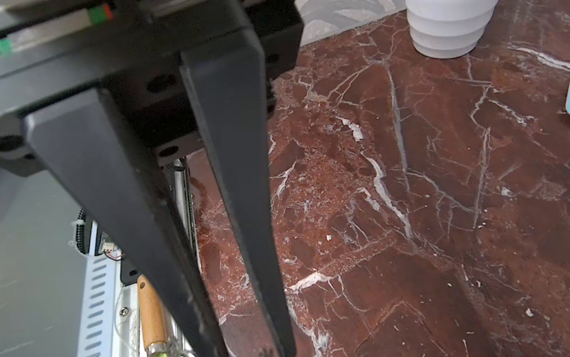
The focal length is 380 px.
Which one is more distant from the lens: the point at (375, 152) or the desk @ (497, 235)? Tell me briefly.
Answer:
The point at (375, 152) is further.
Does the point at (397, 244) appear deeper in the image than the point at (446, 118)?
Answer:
No
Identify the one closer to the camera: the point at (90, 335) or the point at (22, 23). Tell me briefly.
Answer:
I'd say the point at (22, 23).
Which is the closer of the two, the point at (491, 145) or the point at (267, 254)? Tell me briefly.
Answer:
The point at (267, 254), I think.
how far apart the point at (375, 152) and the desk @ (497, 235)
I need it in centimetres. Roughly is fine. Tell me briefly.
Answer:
About 16 cm, straight-line.
